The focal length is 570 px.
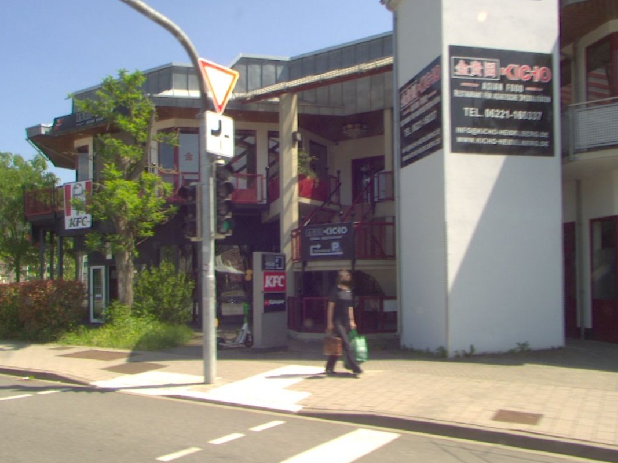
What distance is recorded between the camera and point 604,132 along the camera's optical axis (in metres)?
11.7

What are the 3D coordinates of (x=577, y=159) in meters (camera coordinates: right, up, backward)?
(5.46, 1.40, -11.92)

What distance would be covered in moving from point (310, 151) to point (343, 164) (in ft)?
6.69

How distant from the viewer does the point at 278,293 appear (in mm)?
12713

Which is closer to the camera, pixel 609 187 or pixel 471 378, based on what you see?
pixel 471 378

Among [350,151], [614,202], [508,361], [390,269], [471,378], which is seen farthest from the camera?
[350,151]

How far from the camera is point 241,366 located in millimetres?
10105

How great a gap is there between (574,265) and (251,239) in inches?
414

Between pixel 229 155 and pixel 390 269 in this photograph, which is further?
pixel 390 269

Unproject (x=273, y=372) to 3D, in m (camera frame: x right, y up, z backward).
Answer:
(-0.62, -2.29, -9.44)

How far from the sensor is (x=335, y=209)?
19364 millimetres

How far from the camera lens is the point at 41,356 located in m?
11.5

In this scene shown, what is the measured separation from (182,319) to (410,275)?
670 cm

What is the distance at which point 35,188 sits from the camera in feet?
83.3

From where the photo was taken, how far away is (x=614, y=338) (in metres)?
12.9

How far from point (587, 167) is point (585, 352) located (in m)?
3.85

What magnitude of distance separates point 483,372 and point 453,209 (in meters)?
3.12

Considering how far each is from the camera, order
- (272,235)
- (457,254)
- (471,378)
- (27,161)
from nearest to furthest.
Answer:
(471,378)
(457,254)
(272,235)
(27,161)

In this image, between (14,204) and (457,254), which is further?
(14,204)

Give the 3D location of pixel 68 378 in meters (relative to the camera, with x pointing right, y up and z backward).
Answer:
(-4.07, -2.38, -9.33)

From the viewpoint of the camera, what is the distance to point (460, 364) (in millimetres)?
10107

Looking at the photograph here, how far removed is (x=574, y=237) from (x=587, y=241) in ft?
1.94

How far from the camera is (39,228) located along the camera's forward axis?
23484 millimetres
